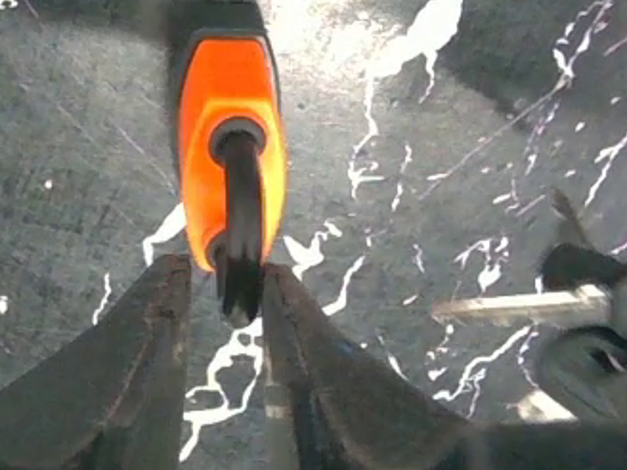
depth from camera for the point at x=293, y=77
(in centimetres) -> 19.5 cm
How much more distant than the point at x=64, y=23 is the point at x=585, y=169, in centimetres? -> 5.3 cm
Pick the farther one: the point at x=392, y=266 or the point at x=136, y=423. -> the point at x=392, y=266
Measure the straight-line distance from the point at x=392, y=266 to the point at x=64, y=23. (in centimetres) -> 11.4 cm
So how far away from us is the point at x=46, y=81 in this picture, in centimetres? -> 18.4 cm
